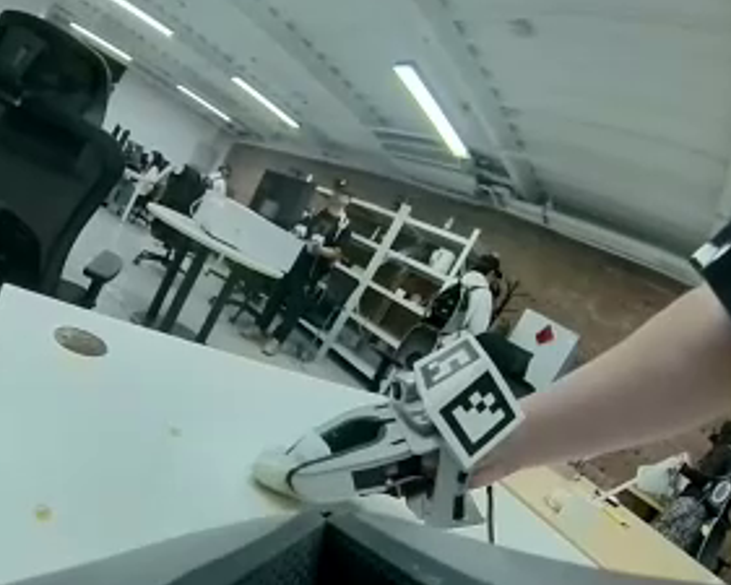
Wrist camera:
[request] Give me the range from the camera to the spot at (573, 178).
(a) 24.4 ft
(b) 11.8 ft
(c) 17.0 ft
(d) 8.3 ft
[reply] b
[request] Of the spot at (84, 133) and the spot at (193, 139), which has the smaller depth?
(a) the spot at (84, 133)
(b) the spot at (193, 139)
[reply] a
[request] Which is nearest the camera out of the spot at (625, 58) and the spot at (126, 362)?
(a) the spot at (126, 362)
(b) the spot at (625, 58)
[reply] a
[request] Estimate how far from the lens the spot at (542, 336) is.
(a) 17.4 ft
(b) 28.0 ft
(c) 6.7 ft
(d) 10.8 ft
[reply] d
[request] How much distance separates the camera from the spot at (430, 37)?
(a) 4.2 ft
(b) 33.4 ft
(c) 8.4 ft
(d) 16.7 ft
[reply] c
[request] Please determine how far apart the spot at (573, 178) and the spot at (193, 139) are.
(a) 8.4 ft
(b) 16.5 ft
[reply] b
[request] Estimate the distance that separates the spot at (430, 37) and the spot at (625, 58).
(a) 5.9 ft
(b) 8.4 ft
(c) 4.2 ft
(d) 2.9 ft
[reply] c
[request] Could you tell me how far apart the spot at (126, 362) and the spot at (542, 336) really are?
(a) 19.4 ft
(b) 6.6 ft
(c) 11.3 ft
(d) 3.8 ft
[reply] c
